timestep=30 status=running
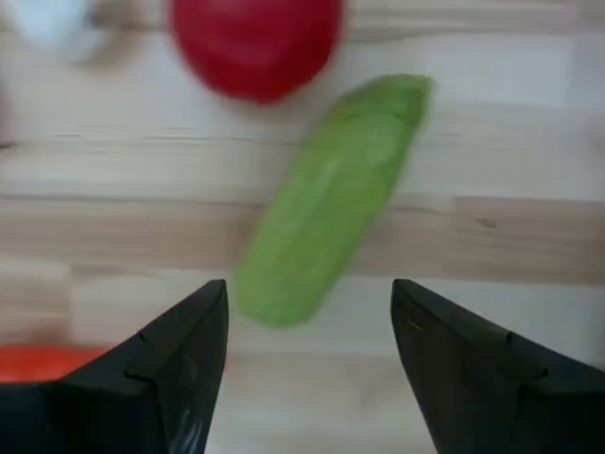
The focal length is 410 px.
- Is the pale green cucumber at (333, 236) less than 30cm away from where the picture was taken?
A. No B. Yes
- B
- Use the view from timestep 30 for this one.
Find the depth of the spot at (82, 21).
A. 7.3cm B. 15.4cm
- B
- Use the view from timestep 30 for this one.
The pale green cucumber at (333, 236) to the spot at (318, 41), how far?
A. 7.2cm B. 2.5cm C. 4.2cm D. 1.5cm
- A
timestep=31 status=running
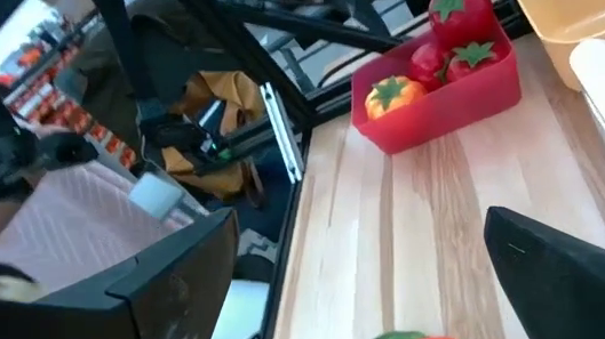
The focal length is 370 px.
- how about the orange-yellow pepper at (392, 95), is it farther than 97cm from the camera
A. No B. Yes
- A
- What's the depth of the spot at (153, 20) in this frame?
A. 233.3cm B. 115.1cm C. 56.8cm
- B
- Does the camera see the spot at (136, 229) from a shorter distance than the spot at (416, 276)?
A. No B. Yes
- A
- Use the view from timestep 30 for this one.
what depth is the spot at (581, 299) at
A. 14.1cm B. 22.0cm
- B
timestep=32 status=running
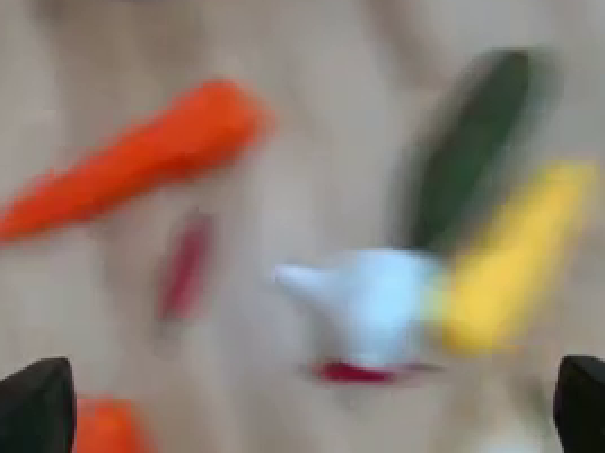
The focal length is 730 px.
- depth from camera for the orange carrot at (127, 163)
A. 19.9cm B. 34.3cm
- B
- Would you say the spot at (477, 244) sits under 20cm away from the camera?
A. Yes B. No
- B
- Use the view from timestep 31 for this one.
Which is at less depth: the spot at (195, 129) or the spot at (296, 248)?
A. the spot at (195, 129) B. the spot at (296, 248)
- B
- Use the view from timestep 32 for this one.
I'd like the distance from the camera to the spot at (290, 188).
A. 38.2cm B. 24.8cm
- A
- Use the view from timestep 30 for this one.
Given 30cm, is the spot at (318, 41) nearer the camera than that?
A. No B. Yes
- B
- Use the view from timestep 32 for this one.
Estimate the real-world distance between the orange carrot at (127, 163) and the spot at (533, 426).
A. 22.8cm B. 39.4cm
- A
